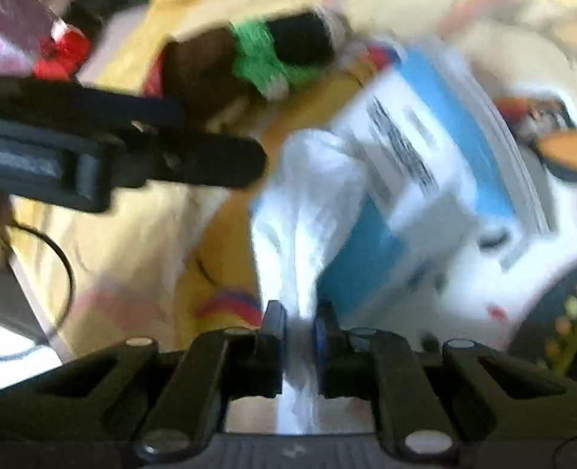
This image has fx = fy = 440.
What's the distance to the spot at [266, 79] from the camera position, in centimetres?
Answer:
Roughly 23.6 centimetres.
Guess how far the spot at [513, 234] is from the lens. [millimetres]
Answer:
Roughly 166 millimetres.
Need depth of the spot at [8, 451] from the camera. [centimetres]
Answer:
Roughly 4.4 centimetres.
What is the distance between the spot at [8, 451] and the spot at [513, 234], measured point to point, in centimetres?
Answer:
Roughly 17.8 centimetres.
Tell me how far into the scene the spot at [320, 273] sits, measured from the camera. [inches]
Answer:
Roughly 5.6 inches.
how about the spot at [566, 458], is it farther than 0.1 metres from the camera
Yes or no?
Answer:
No.
